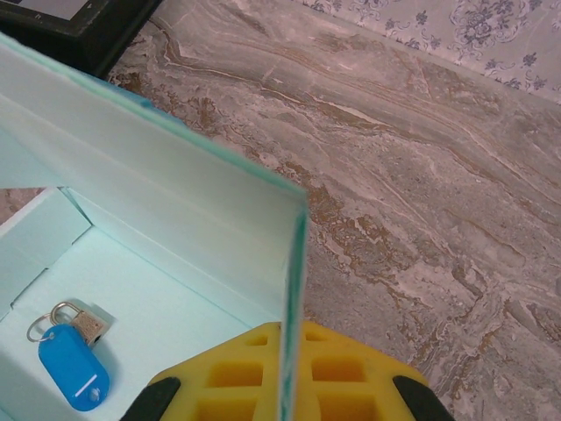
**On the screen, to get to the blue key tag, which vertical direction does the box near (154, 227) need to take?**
Down

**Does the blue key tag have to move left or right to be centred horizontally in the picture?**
Right

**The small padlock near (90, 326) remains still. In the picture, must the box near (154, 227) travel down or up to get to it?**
Down

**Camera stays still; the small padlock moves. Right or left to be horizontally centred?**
Right

